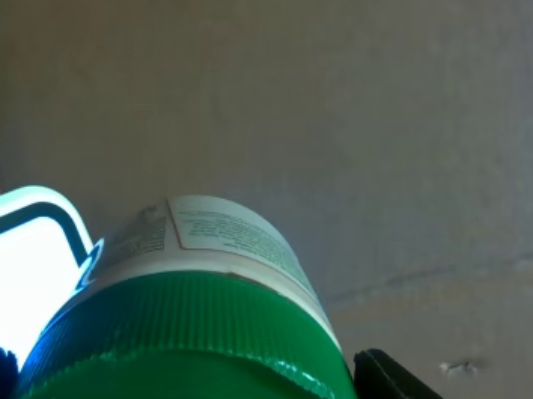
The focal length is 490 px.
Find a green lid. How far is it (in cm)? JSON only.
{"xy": [185, 377], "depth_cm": 6.6}
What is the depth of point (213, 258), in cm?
9.0
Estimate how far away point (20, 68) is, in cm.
32.1
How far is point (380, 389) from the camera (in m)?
0.082
